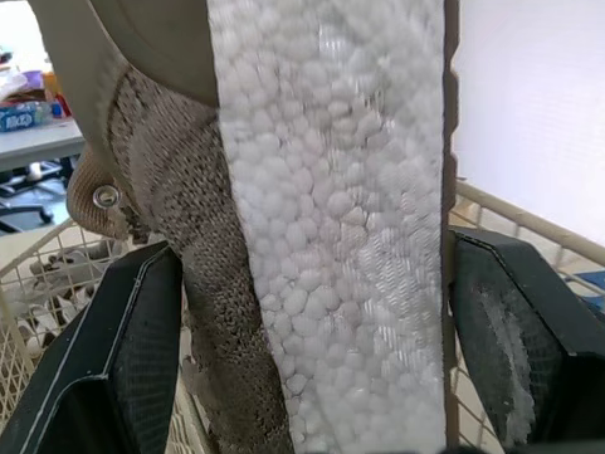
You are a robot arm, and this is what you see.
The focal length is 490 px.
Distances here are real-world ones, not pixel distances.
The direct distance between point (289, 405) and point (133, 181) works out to 5 cm.
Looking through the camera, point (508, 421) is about 8 cm away.
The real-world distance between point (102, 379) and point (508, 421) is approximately 6 cm.
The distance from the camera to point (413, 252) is 9 cm.
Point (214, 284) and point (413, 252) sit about 4 cm from each other.
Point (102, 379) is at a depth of 6 cm.
